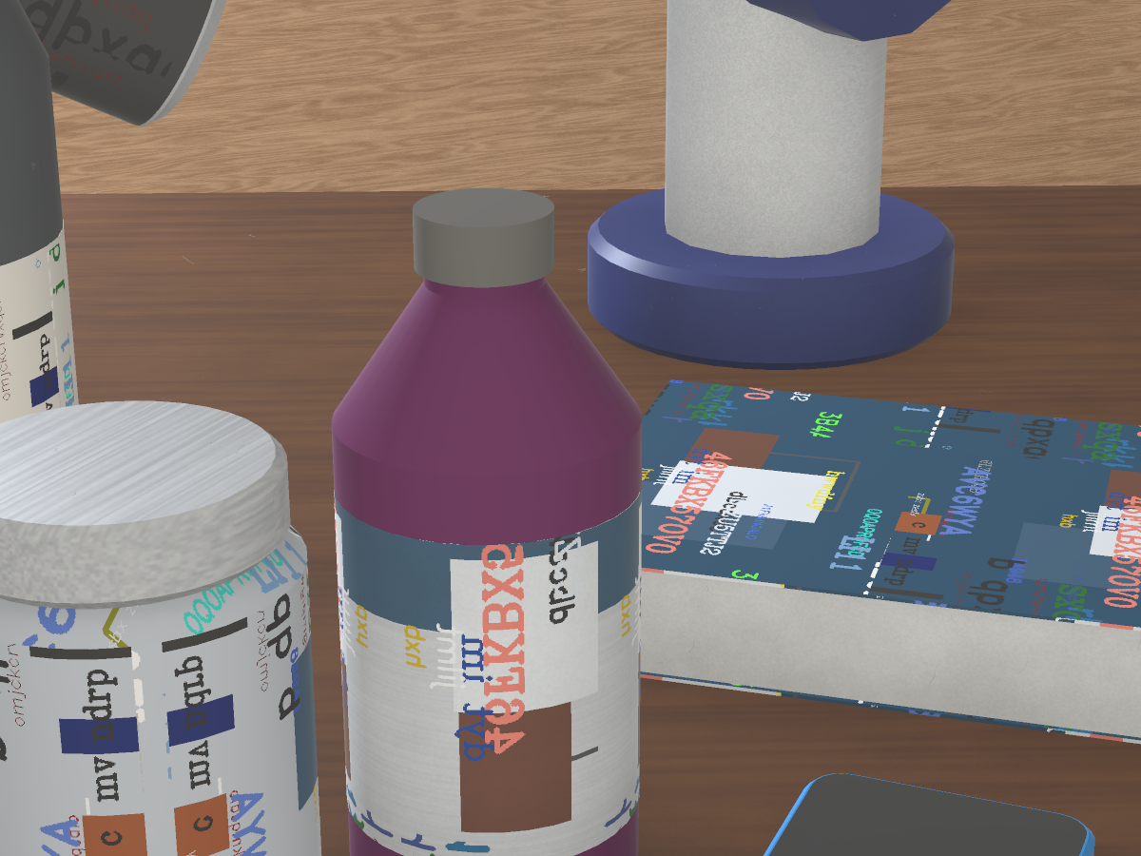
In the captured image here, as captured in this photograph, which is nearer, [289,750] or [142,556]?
[142,556]

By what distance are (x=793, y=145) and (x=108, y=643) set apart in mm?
515

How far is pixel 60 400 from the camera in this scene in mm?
507

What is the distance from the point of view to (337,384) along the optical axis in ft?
2.785

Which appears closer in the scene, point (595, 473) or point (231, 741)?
point (231, 741)

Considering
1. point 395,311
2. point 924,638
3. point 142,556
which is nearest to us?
point 142,556

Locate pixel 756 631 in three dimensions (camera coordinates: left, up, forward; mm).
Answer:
(-49, -54, 623)

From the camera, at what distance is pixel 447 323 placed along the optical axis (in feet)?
1.621

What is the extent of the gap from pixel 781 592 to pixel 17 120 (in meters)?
0.241

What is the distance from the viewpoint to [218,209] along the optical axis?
1.060m

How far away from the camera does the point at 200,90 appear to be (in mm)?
3598

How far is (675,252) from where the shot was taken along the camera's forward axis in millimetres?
879

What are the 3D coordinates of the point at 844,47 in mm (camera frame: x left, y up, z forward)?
(-99, 137, 851)

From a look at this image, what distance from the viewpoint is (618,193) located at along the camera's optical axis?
42.62 inches

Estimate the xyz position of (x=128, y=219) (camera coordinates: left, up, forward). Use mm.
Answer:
(195, 92, 1046)

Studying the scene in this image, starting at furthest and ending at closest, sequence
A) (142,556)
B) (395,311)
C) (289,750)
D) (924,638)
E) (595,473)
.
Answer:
(395,311) → (924,638) → (595,473) → (289,750) → (142,556)

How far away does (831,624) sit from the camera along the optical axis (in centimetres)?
61.6

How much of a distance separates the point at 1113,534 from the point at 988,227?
404mm

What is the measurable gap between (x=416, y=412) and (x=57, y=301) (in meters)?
0.081

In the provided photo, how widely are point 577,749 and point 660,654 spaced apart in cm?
12.1

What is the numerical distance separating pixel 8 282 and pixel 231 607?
0.121 metres

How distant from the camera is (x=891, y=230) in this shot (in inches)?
35.59
